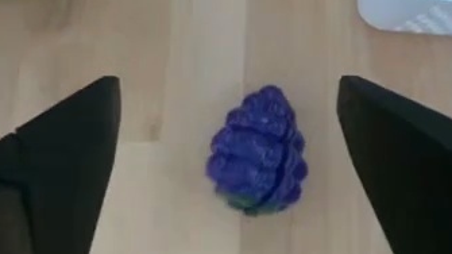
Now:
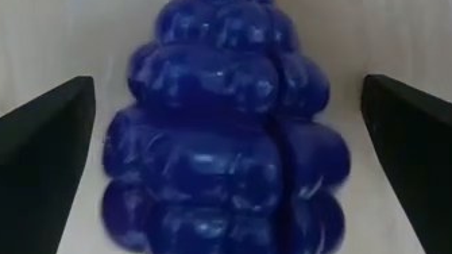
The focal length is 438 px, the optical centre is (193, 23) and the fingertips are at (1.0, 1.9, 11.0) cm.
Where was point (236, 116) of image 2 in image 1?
[270, 135]
